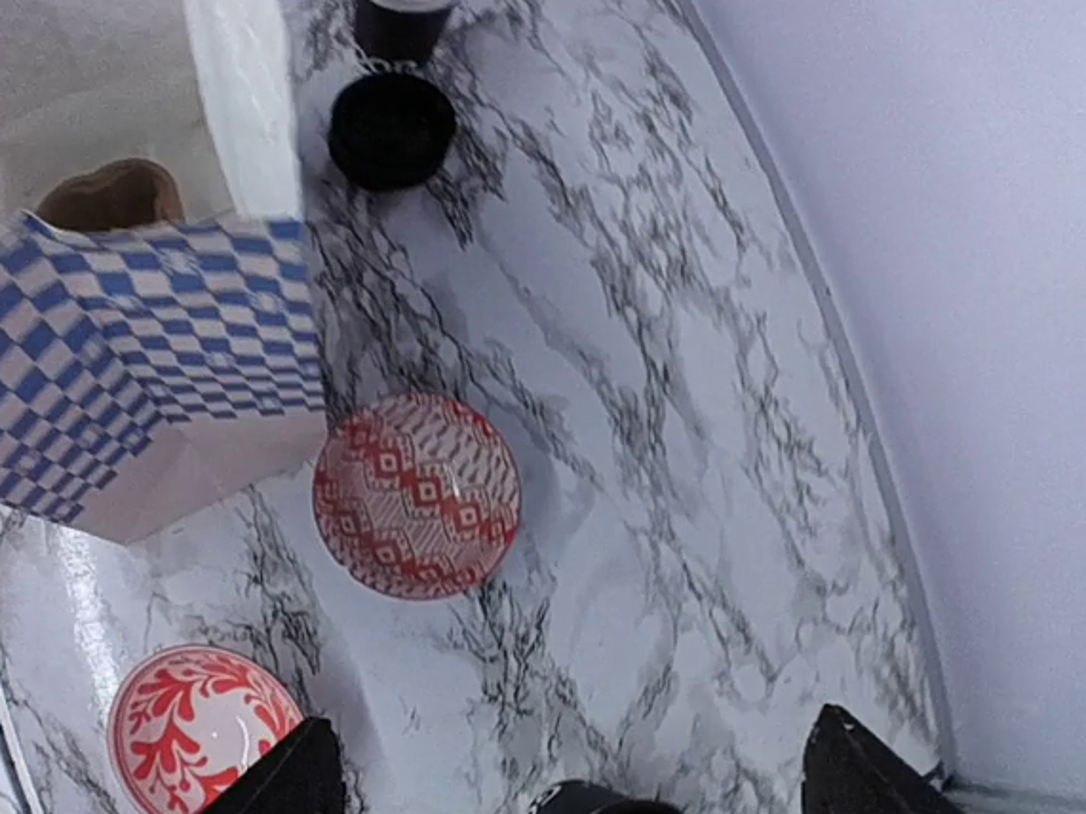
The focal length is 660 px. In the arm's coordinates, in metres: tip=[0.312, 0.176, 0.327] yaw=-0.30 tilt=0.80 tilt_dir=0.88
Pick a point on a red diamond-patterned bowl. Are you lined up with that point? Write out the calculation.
Red diamond-patterned bowl: at (417, 493)
Spot straight below the gripper: (382, 642)
Offset right in the picture ≈ 0.019 m
Offset up in the picture ≈ 0.093 m
Picture right, in the arm's axes = (cos(yaw), sin(yaw)) = (cos(-0.30), sin(-0.30)) = (0.955, -0.296)
Picture up, in the arm's axes = (-sin(yaw), cos(yaw)) = (0.296, 0.955)
Move = offset right × picture right + offset up × picture up = 0.019 × (0.955, -0.296) + 0.093 × (0.296, 0.955) = (0.046, 0.083) m
New position = tip + move = (0.312, 0.176) + (0.046, 0.083) = (0.358, 0.259) m
Distance to move = √(0.046² + 0.083²) = 0.095 m
Lined up (within 0.02 m)? 0.095 ≥ 0.02, so no
